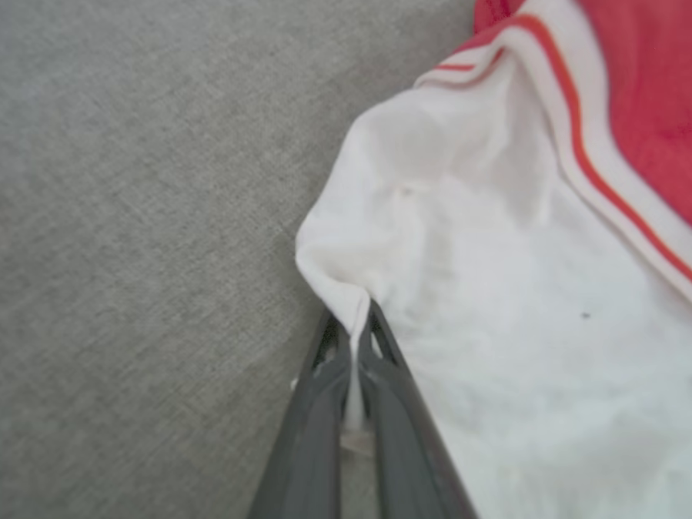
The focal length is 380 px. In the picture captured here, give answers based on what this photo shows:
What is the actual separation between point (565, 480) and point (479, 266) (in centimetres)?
6.2

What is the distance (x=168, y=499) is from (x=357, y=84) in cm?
13.0

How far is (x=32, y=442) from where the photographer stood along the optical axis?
0.267 ft

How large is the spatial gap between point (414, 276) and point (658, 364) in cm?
8.4

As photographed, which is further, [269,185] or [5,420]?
[269,185]

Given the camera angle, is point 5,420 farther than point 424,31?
No

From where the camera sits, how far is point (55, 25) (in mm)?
116

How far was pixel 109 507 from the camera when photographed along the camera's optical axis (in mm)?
81

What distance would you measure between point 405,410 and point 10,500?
84mm

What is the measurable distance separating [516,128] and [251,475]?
12.3 centimetres

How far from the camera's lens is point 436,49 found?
0.14 m

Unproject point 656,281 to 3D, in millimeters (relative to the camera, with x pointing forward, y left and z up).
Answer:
(124, -105, -7)

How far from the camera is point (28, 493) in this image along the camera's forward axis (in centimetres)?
7.9

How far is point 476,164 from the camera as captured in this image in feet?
0.40

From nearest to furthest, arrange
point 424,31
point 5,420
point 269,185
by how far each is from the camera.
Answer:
point 5,420, point 269,185, point 424,31

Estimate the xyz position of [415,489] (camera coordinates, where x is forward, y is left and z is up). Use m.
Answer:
(0.056, -0.010, -0.033)

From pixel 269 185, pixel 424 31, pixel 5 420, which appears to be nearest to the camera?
pixel 5 420

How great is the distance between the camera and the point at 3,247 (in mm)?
92

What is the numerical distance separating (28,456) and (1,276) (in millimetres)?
42

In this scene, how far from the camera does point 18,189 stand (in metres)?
0.10

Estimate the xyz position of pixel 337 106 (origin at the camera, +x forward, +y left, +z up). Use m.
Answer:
(0.126, 0.003, 0.051)

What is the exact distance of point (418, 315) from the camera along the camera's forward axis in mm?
103

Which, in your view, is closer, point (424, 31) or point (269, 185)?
point (269, 185)
